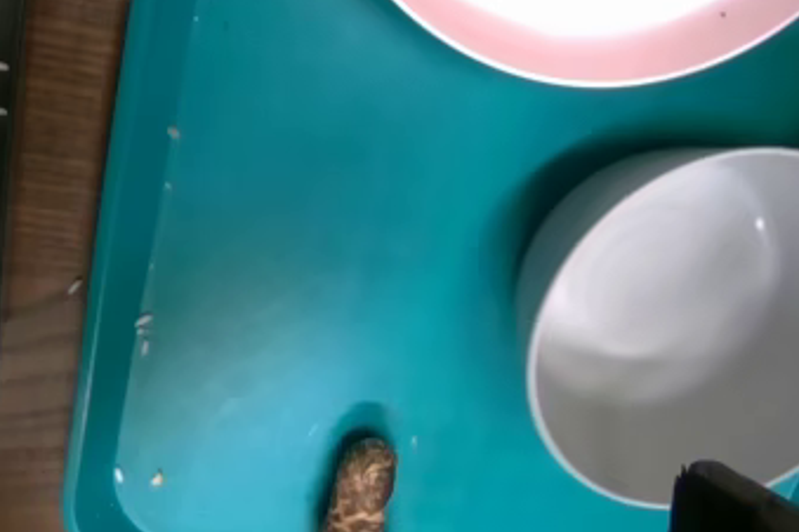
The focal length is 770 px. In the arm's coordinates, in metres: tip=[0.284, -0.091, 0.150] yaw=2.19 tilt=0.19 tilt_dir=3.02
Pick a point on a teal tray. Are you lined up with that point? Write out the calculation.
Teal tray: at (340, 168)
Going straight down, the gripper lands at: (264, 174)
Offset right in the image ≈ 0.024 m
Offset up in the image ≈ 0.001 m
Image right, in the arm's axes = (cos(yaw), sin(yaw)) = (cos(2.19), sin(2.19)) = (-0.580, 0.814)
Image up, in the arm's axes = (-sin(yaw), cos(yaw)) = (-0.814, -0.580)
Move = offset right · image right + offset up · image up = 0.024 · (-0.580, 0.814) + 0.001 · (-0.814, -0.580) = (-0.015, 0.019) m
Target = tip + move = (0.284, -0.091) + (-0.015, 0.019) = (0.269, -0.072) m
Length of the move = √((-0.015)² + 0.019²) = 0.024 m
Lined up (within 0.02 m)? 0.024 ≥ 0.02, so no
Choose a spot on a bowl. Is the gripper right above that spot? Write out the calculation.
Bowl: at (701, 267)
Going straight down, the gripper lands at: (264, 174)
Offset right in the image ≈ 0.150 m
Offset up in the image ≈ -0.034 m
Image right, in the arm's axes = (cos(yaw), sin(yaw)) = (cos(2.19), sin(2.19)) = (-0.580, 0.814)
Image up, in the arm's axes = (-sin(yaw), cos(yaw)) = (-0.814, -0.580)
Move = offset right · image right + offset up · image up = 0.150 · (-0.580, 0.814) + (-0.034) · (-0.814, -0.580) = (-0.059, 0.142) m
Target = tip + move = (0.284, -0.091) + (-0.059, 0.142) = (0.225, 0.051) m
Length of the move = √((-0.059)² + 0.142²) = 0.154 m
Lined up (within 0.02 m)? 0.154 ≥ 0.02, so no
